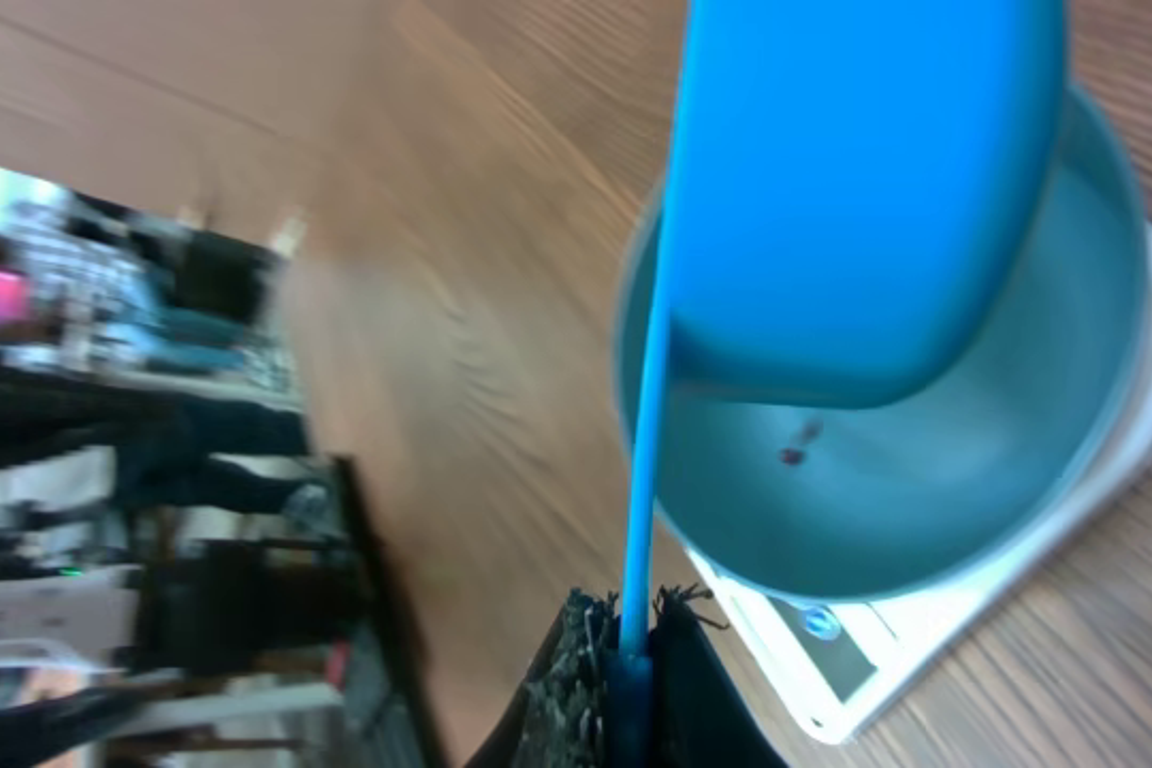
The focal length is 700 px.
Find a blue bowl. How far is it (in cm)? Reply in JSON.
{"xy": [931, 472], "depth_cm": 23.6}
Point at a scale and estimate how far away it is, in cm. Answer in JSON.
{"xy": [845, 653], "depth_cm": 26.2}
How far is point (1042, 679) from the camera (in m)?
0.231
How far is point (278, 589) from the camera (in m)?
0.493
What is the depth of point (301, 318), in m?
0.820
